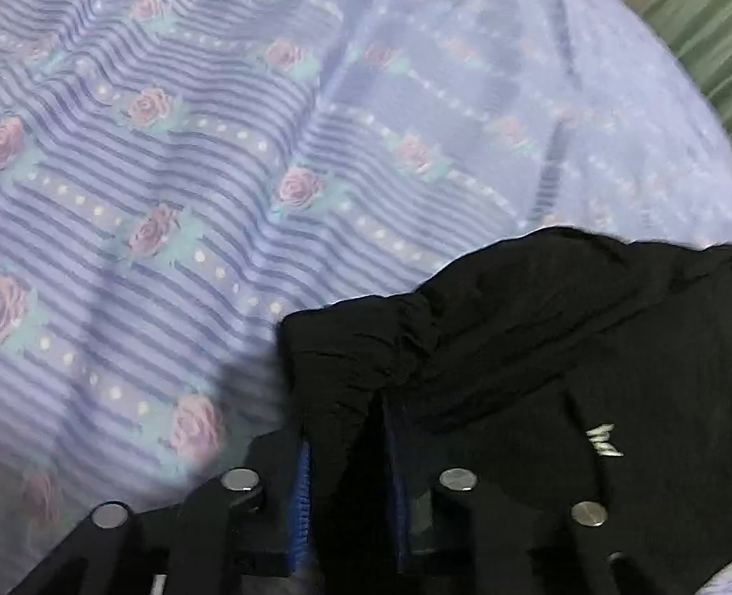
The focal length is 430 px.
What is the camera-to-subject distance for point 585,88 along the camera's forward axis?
309 mm

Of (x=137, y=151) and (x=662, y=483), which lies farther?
(x=662, y=483)

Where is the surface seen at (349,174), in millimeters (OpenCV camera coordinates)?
(-6, -49, 165)

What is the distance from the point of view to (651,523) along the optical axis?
151mm

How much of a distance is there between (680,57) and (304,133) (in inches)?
85.22

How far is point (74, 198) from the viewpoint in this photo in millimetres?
118

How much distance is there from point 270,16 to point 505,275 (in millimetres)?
167

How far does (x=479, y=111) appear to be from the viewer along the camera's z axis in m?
0.216

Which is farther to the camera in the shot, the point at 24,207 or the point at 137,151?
the point at 137,151

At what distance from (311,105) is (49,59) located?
0.400 ft

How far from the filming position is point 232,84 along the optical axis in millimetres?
157

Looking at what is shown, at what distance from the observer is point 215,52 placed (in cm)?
15.9

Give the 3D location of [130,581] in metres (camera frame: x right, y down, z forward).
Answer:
(-0.038, 0.047, 0.051)

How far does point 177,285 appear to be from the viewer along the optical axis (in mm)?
125

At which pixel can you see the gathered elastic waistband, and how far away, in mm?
(353,345), 117 mm

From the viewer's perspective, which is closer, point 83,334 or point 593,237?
point 83,334

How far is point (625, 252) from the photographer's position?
0.641ft

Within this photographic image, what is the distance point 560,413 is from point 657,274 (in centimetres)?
12.4
